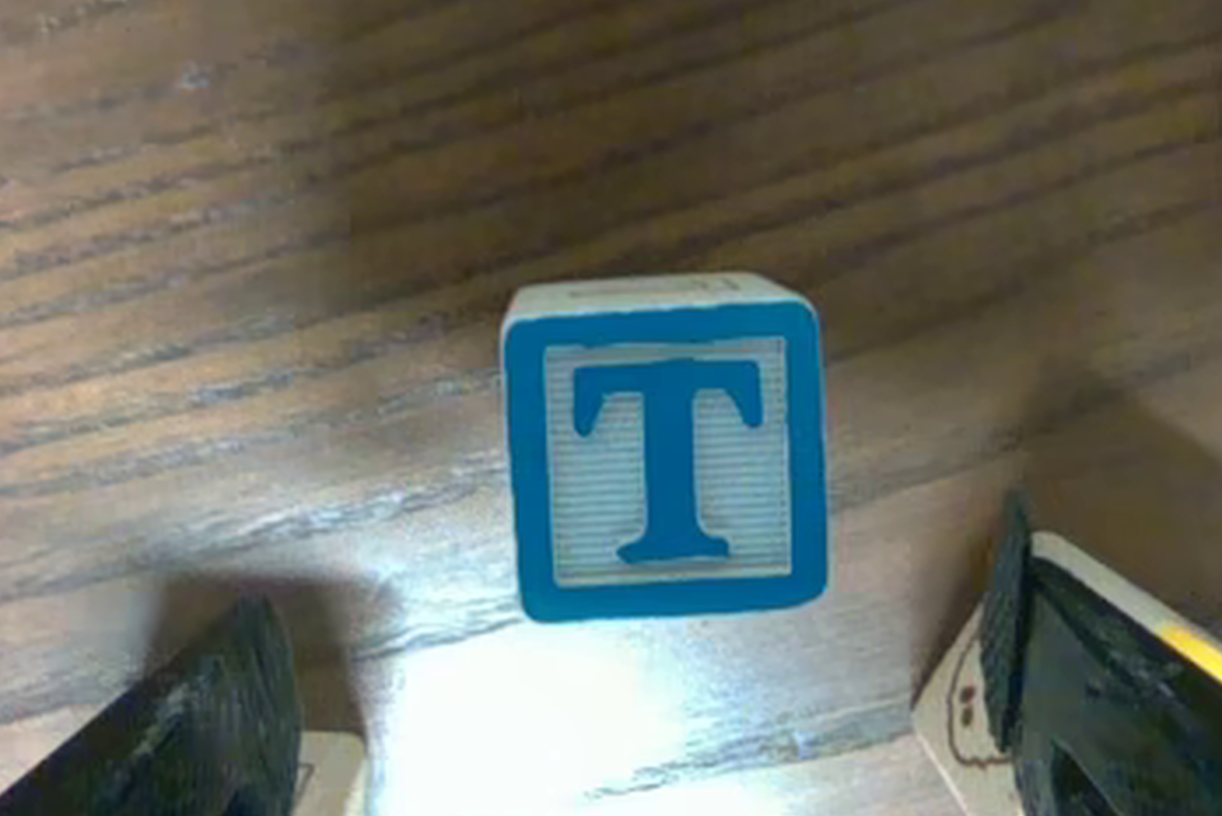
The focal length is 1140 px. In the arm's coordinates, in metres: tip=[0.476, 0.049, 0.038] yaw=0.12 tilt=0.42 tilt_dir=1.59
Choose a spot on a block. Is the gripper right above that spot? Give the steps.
Block: at (667, 369)
Going straight down, the gripper lands at: (612, 632)
Error right in the picture ≈ 0.005 m
Error up in the picture ≈ 0.025 m
Picture right, in the arm's axes = (cos(yaw), sin(yaw)) = (cos(0.12), sin(0.12)) = (0.993, 0.120)
Picture up, in the arm's axes = (-sin(yaw), cos(yaw)) = (-0.120, 0.993)
Move = error right × picture right + error up × picture up = 0.005 × (0.993, 0.120) + 0.025 × (-0.120, 0.993) = (0.002, 0.025) m
Target = tip + move = (0.476, 0.049) + (0.002, 0.025) = (0.478, 0.074) m
Length of the move = √(0.002² + 0.025²) = 0.025 m
Lined up (within 0.02 m)? 0.025 ≥ 0.02, so no
